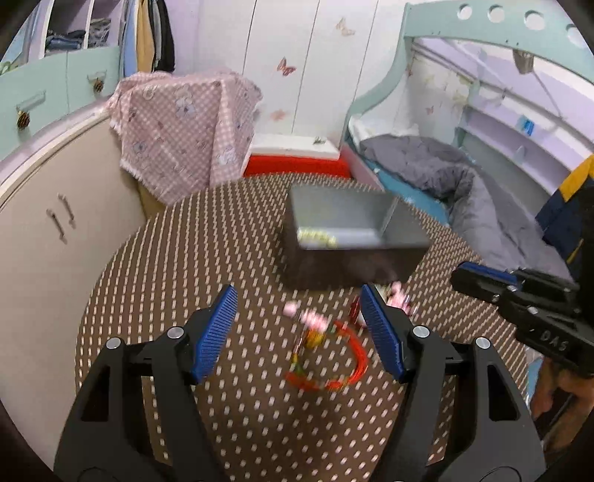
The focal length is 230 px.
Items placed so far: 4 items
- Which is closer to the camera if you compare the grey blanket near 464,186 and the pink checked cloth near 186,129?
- The pink checked cloth.
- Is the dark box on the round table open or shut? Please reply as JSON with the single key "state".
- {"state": "open"}
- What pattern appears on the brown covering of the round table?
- Small, light-coloured dashes in rows
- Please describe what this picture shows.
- The picture shows a gripper with blue pads over a round table holding an open dark box and some colourful small items, in a room with a bed, shelves and cupboards.
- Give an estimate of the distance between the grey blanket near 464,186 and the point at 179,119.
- About 1242 mm.
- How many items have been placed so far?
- So far, 4 items have been placed.
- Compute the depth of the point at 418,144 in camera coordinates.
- About 1304 mm.
